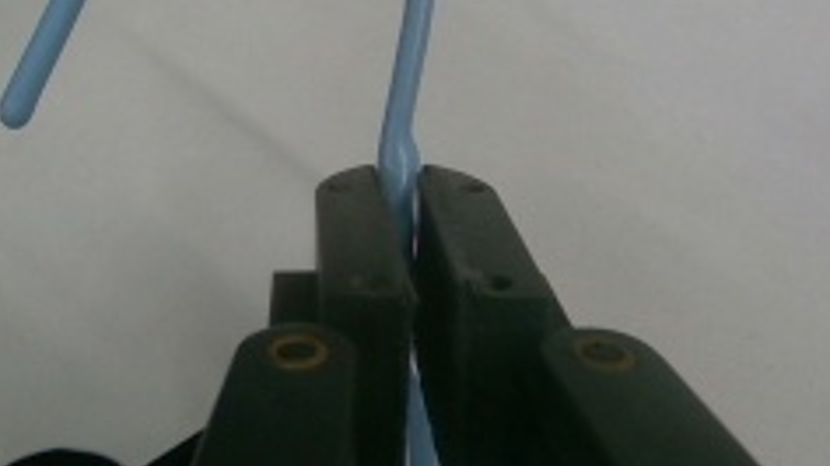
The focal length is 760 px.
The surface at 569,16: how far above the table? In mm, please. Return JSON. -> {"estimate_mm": 0}
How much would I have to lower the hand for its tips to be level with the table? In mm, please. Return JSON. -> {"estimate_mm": 56}
